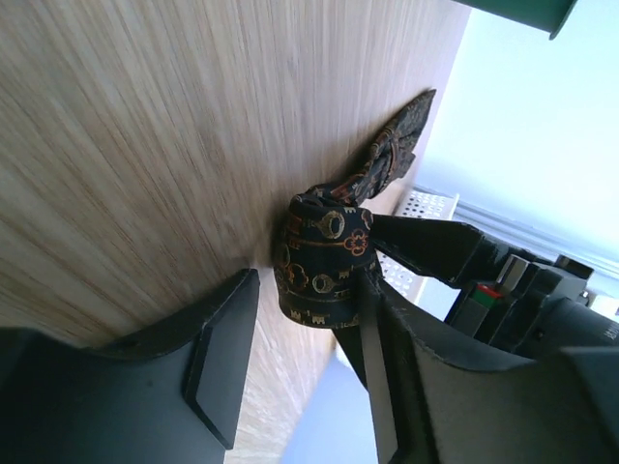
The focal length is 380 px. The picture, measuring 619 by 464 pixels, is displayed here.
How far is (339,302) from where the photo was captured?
146 millimetres

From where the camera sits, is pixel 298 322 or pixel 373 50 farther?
pixel 373 50

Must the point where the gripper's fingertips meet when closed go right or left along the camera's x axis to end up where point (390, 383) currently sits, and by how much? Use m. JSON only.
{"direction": "right", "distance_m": 0.022}

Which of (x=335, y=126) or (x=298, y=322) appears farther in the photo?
(x=335, y=126)

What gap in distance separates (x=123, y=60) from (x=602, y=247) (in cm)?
93.8

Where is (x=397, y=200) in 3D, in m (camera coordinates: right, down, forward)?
(0.139, -0.050, 0.611)

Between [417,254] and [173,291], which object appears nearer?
[173,291]

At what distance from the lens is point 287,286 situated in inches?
5.88

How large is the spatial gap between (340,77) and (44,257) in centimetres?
13.0

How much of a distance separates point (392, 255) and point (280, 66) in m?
0.082

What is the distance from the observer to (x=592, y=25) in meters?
0.487

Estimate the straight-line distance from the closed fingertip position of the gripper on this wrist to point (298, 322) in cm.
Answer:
1.9

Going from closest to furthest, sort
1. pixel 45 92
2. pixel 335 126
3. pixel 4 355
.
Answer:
pixel 4 355
pixel 45 92
pixel 335 126

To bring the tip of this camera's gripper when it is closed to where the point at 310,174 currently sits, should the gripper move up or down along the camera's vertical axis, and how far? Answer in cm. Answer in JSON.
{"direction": "up", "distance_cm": 4.4}

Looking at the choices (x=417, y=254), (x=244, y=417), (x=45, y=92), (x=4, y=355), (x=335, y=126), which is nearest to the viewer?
(x=4, y=355)

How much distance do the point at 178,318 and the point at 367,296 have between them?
6.4 centimetres

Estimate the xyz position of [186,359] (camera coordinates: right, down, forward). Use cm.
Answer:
(-2.3, 2.3, 6.8)

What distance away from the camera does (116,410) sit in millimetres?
51

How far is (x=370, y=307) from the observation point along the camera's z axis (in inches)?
4.74

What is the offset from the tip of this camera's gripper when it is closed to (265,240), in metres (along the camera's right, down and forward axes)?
(-0.016, -0.014, 0.006)

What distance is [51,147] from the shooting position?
57 mm

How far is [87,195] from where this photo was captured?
0.220 feet

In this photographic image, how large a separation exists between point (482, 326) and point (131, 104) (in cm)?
12.0

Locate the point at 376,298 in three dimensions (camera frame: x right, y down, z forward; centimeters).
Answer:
(2.0, 2.0, 11.3)

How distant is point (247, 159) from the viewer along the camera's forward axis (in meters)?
0.114

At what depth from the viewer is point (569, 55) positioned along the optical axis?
20.74 inches
